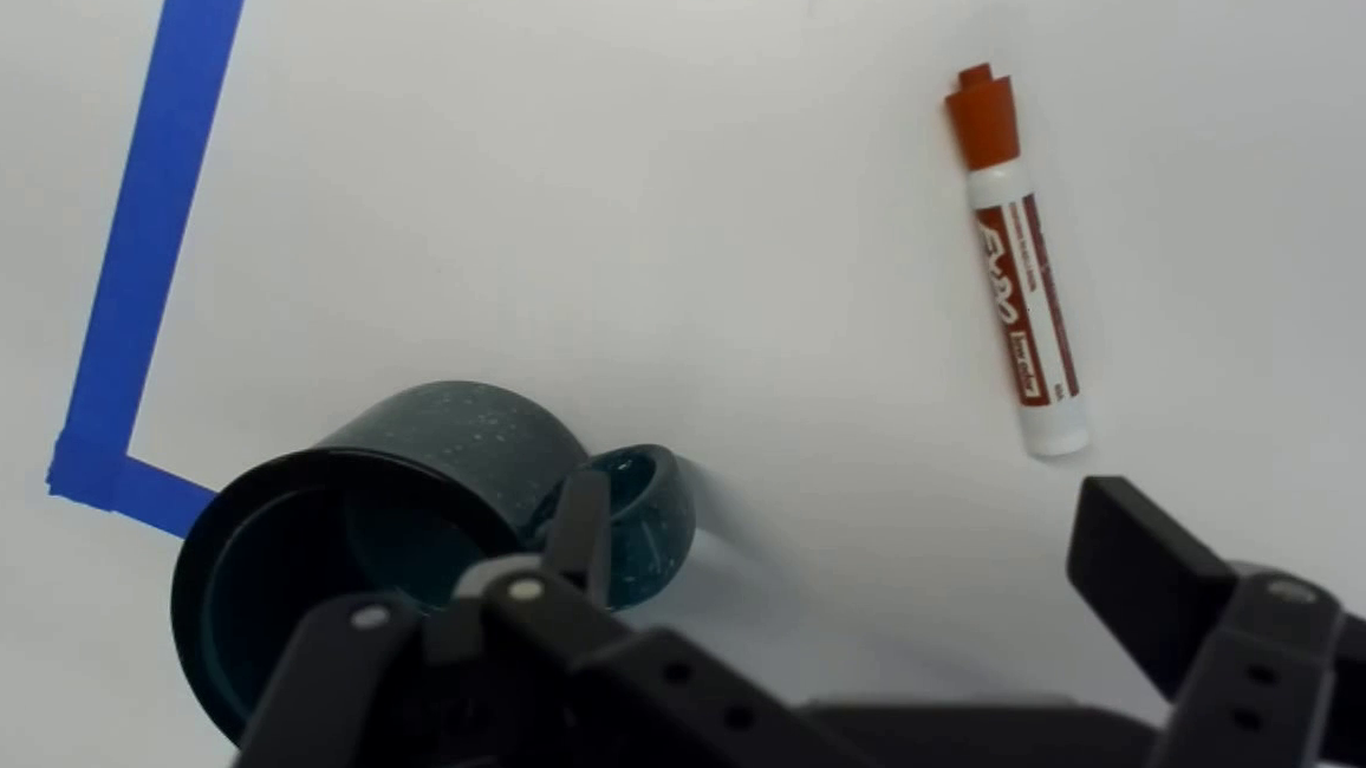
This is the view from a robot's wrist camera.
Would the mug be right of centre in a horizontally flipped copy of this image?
Yes
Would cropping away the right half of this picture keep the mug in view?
Yes
